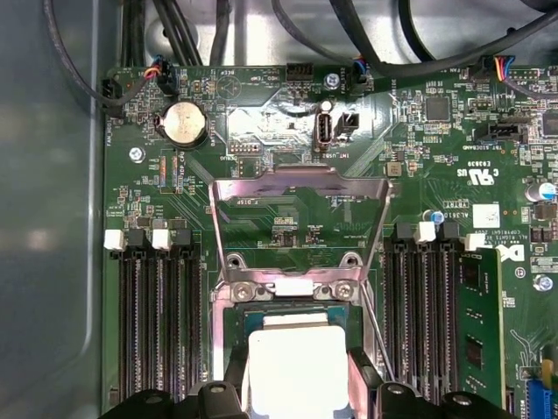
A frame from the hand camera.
Input: In this picture, how far from the camera is the cpu cover at (300, 181)? Reply in plain English.
Output: Maybe 11 centimetres.
Input: Which is the closer of the two, point (454, 370) or point (190, 32)? Reply in plain English.
Output: Going with point (454, 370).
Input: i need the depth for point (136, 398)
Reply in plain English.
Output: Looks like 9 centimetres.
Input: Between point (107, 252) and point (16, 128), which is nearer the lens? Reply in plain English.
Output: point (16, 128)
Input: Need depth of point (112, 377) from the camera. Reply in plain English.
Output: 16 centimetres or so.
Input: How far into the scene is point (517, 365), counting from the camera? Reply in plain English.
Output: About 16 centimetres from the camera.
